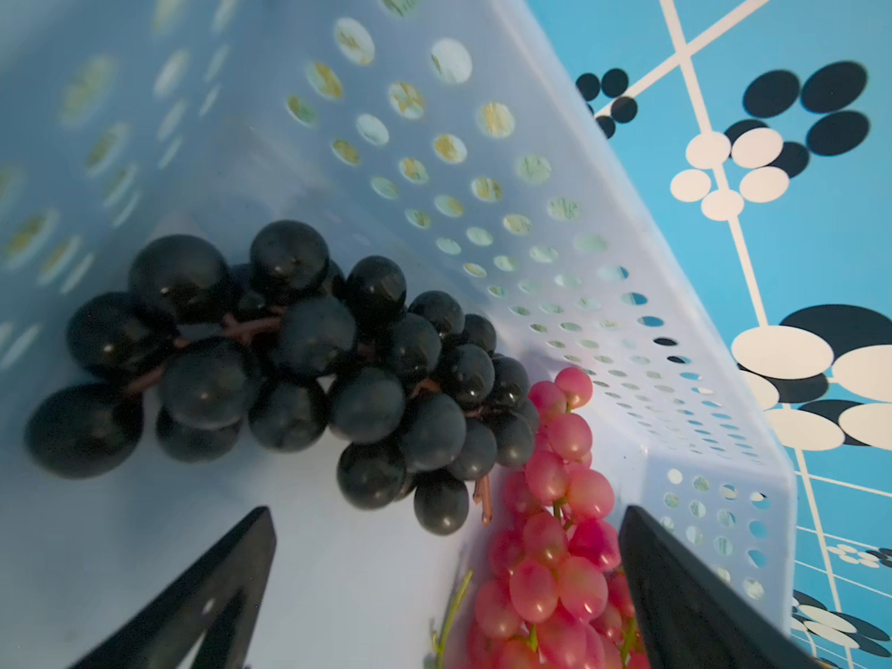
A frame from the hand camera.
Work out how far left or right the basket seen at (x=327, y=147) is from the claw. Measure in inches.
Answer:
For the basket: 1.3 inches left.
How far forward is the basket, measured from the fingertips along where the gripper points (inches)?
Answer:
Around 2.2 inches forward.
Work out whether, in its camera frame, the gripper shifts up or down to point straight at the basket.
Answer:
It has to go up to point at the basket.
